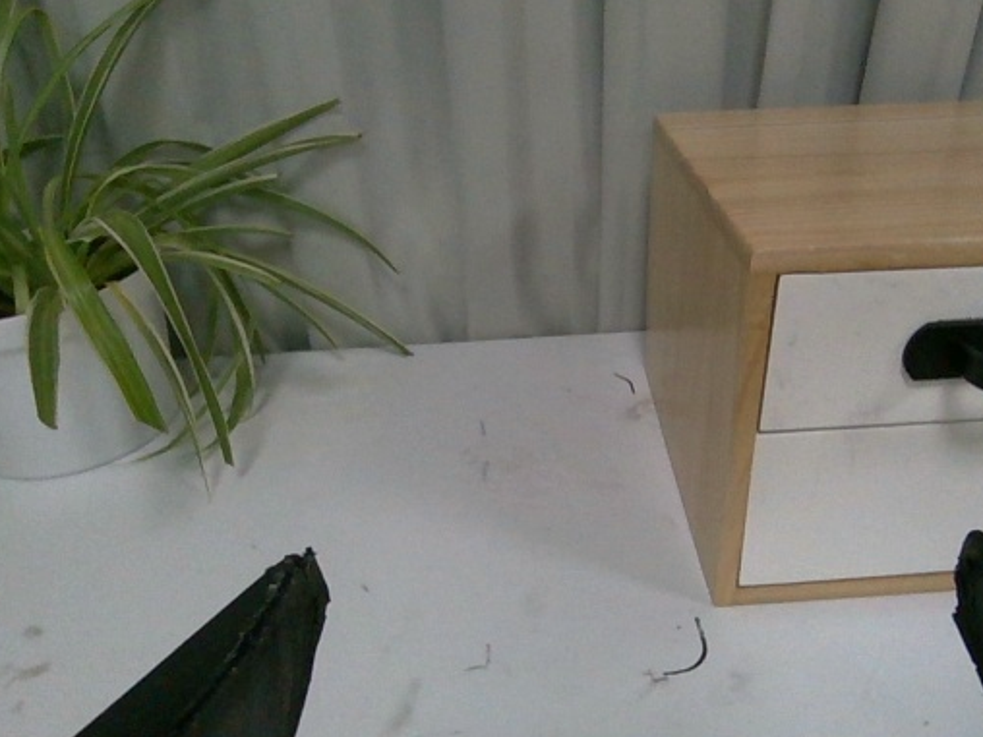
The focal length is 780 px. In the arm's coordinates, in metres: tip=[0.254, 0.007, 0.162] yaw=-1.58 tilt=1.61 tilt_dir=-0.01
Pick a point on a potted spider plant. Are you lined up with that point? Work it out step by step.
Potted spider plant: pixel (45, 291)
Going straight down, the gripper lands: below the picture
Offset right in the picture: about -0.288 m
Offset up in the picture: about 0.320 m
Picture right, in the arm's axes = (cos(yaw), sin(yaw)) = (cos(-1.58), sin(-1.58)) = (-0.009, -1.000)
Picture up, in the arm's axes = (-sin(yaw), cos(yaw)) = (1.000, -0.009)
Move = offset right * picture right + offset up * picture up = -0.288 * (-0.009, -1.000) + 0.320 * (1.000, -0.009) = (0.323, 0.285) m
Goal = tip + move = (0.254, 0.007) + (0.323, 0.285) = (0.577, 0.292) m
Distance to move = sqrt(0.323^2 + 0.285^2) = 0.431 m
Lined up (within 0.02 m)? 0.431 >= 0.02, so no
